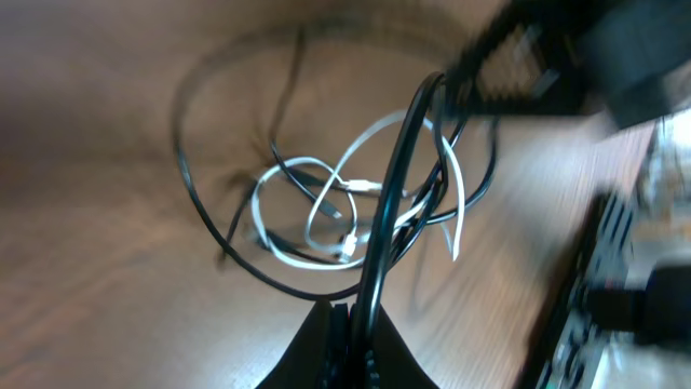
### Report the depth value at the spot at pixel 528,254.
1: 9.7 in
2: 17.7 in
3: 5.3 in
2

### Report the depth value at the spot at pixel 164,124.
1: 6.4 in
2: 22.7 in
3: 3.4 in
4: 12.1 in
4

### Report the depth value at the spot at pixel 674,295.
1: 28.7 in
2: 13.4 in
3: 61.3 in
2

